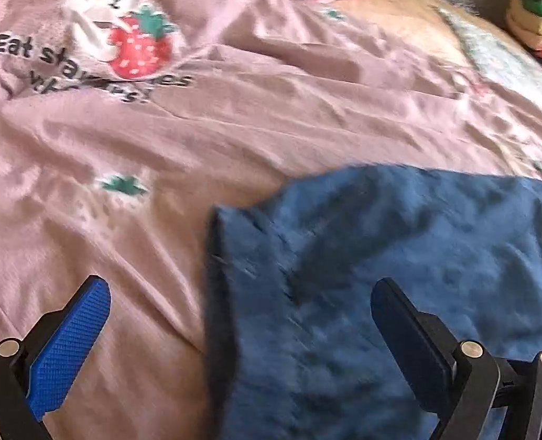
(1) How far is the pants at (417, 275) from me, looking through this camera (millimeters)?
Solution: 197 millimeters.
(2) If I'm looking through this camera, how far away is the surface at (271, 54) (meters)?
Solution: About 0.339 meters from the camera.
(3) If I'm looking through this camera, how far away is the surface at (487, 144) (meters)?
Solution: Close to 0.341 meters.
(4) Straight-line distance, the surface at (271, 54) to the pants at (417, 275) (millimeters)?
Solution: Just about 285 millimeters.
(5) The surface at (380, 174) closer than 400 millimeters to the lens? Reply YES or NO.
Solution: YES
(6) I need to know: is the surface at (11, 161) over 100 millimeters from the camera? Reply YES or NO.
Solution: YES
